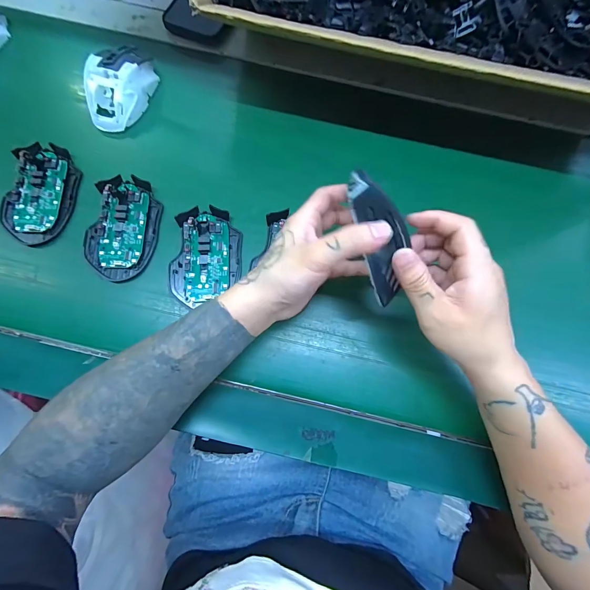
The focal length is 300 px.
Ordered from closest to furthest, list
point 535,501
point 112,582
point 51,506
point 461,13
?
1. point 51,506
2. point 535,501
3. point 461,13
4. point 112,582

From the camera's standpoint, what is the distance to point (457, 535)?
0.40 metres

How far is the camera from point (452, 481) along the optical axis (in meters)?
0.29

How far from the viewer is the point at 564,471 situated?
8.81 inches

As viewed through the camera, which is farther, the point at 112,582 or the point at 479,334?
the point at 112,582

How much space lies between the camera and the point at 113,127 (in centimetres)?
36.2

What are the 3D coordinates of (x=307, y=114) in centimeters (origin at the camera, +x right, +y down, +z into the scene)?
(1.8, -25.8, 43.1)

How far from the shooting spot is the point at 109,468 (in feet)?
0.78

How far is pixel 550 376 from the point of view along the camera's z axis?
32.4cm

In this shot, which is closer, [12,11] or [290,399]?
[290,399]

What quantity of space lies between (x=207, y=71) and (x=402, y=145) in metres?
0.27

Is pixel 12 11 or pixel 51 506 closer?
pixel 51 506

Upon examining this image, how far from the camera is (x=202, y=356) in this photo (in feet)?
0.80

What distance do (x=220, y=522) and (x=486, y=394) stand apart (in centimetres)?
35.4

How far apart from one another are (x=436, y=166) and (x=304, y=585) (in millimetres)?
452

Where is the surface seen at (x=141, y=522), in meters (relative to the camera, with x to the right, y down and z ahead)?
(-0.233, 0.346, 0.458)

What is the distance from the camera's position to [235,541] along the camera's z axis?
14.29 inches

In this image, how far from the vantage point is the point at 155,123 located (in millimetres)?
377

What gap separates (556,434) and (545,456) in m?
0.02

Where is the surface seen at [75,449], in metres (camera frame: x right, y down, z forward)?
(-0.160, 0.112, 0.219)

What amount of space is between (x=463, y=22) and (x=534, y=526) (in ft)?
1.58

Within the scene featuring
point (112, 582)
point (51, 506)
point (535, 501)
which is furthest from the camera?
point (112, 582)

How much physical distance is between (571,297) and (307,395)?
33.4 centimetres
